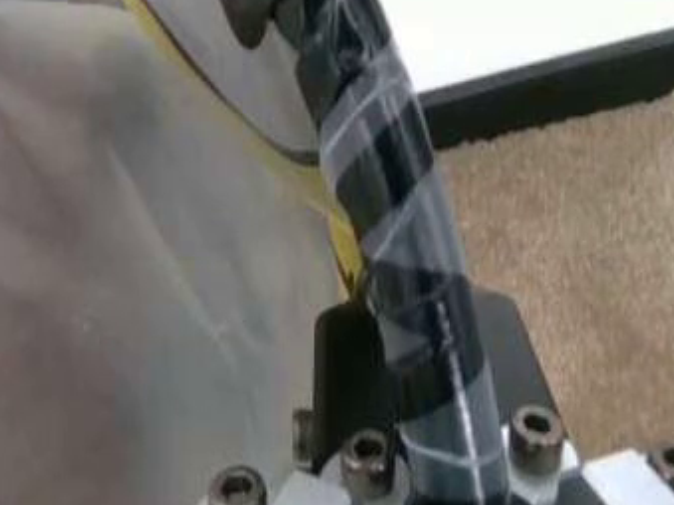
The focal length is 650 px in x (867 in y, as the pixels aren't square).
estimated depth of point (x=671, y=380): 447mm
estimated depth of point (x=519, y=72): 517mm
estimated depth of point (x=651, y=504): 77mm
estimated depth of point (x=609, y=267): 490mm
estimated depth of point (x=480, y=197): 527mm
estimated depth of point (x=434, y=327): 80mm
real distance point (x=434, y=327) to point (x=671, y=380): 432mm
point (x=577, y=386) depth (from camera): 451mm
